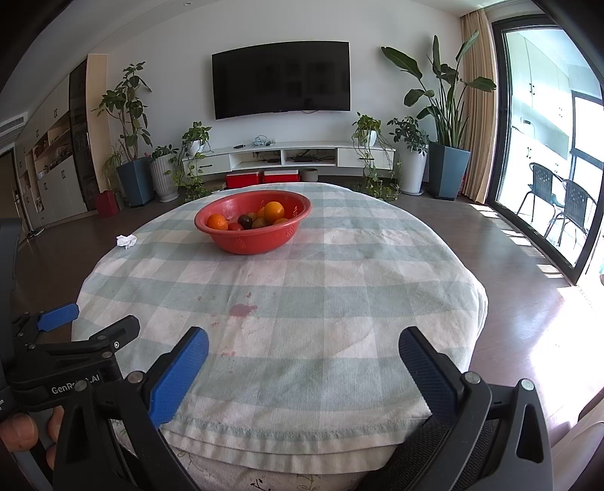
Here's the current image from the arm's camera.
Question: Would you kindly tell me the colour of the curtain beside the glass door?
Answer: The curtain is beige.

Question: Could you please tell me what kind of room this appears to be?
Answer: A living room

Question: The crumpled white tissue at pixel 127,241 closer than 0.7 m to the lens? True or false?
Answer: True

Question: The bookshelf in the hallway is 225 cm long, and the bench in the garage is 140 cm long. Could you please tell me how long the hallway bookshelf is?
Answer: 225 cm

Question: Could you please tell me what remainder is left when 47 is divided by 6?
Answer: Dividing 47 by 6 leaves a remainder of 5.

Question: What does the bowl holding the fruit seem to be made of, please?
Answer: The bowl seems to be made of plastic.

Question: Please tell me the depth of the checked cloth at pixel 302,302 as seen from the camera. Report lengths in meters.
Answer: 0.272 m

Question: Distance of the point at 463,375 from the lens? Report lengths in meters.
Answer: 0.061 m

